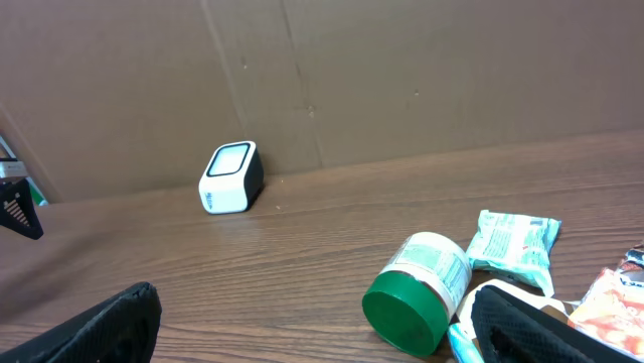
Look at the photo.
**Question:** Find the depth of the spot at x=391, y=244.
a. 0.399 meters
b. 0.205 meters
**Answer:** a

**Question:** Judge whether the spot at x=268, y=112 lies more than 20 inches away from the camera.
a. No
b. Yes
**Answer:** b

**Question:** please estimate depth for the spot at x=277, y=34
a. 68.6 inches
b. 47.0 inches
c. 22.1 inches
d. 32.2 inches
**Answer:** c

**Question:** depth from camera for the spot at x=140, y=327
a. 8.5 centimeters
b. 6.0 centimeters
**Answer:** a

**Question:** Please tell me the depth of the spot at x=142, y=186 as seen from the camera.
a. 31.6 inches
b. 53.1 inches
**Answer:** a

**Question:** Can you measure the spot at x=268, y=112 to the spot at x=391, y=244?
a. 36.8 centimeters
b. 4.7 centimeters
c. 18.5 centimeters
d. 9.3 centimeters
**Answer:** a

